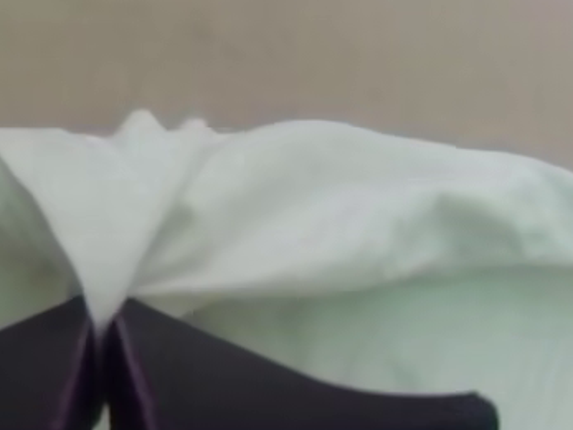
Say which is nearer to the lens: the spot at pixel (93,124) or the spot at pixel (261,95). The spot at pixel (93,124)
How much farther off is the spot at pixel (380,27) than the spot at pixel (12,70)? 100 mm
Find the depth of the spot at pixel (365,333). 248 mm
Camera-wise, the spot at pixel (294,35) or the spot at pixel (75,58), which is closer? The spot at pixel (75,58)
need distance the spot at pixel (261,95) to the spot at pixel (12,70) 94 mm
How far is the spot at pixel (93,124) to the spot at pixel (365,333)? 146 mm
